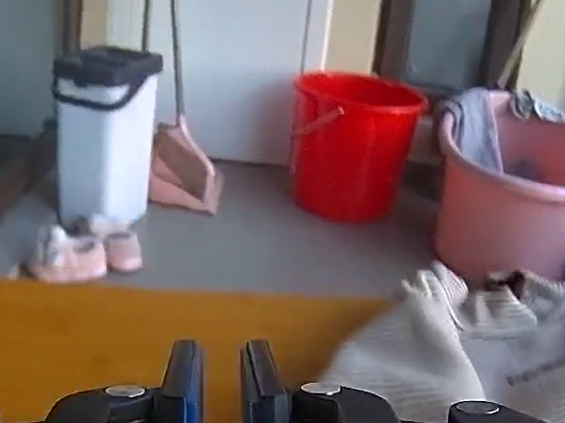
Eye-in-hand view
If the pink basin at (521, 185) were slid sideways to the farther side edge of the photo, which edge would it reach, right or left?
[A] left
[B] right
[A]
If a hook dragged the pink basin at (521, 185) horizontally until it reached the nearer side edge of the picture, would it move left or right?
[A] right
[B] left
[A]
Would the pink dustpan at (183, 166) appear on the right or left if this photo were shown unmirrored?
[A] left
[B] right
[A]
